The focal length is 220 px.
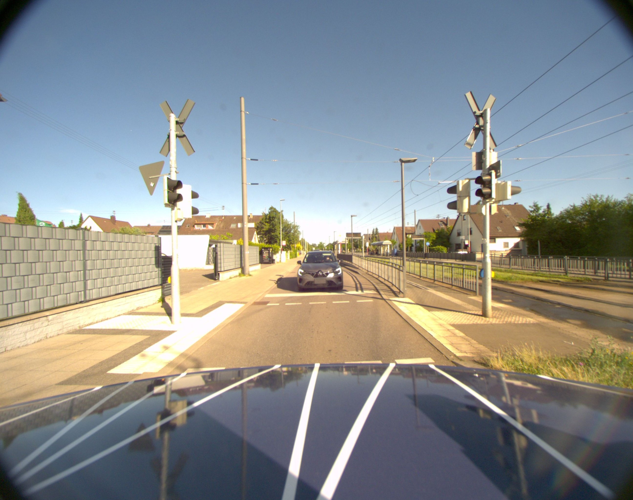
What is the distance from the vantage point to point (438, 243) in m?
45.4

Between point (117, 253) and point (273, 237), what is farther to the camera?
point (273, 237)

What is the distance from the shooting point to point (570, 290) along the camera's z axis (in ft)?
26.8

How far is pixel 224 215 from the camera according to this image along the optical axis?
178ft

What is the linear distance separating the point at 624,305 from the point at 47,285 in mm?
13189

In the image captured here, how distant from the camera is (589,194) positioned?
791 inches

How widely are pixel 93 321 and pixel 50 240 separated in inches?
69.6

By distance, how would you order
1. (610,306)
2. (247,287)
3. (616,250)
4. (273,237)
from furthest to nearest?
(273,237), (616,250), (247,287), (610,306)

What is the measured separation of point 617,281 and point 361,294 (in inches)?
432

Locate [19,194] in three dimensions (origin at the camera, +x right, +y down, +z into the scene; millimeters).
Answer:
(-21163, -4081, 15771)

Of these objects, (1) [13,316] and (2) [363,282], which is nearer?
(1) [13,316]

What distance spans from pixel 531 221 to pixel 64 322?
29.5 meters

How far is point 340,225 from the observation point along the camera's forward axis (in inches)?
2064

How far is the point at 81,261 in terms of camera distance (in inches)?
173

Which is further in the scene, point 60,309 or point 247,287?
point 247,287

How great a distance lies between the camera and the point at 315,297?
798 centimetres

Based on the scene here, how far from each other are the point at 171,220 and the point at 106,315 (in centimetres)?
259

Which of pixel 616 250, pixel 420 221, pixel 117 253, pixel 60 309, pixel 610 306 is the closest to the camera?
pixel 60 309

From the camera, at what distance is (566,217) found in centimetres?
2183

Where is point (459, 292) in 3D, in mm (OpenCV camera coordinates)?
(5169, 1458, 8127)

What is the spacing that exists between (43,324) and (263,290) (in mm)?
6453

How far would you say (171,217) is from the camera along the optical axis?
456cm

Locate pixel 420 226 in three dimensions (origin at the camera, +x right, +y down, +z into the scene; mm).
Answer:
(28177, -7013, 61125)
